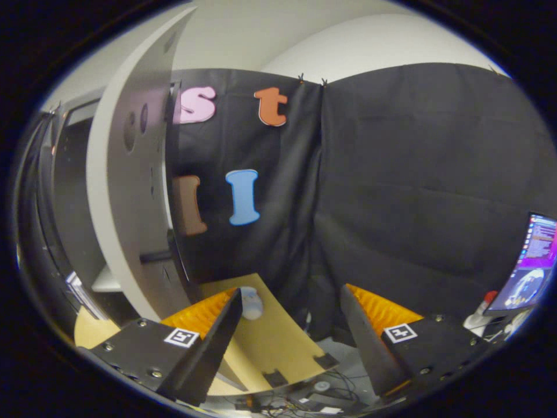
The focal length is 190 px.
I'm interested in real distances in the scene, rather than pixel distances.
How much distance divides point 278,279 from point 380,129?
106.6cm

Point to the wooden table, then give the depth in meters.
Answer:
(276, 343), 0.473 meters

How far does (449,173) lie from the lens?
409mm

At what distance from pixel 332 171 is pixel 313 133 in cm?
24.0

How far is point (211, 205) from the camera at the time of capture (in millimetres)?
870

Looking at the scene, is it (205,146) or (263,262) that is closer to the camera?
(205,146)

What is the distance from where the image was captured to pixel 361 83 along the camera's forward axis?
59.5cm

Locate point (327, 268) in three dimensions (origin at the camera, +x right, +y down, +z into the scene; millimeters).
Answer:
(277, 389, 1012)

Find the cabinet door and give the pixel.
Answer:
(129, 192)

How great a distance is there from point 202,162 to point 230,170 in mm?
133

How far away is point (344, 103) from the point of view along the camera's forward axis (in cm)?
70.9

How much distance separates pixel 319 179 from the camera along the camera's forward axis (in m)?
0.949

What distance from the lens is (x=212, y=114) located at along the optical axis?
2.303 ft

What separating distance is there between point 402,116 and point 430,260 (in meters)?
0.608

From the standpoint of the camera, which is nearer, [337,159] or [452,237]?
[452,237]

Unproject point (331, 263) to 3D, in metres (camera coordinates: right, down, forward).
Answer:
(0.277, 0.335, 0.948)

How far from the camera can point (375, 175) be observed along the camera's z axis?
669mm

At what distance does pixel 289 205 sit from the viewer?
0.940 metres
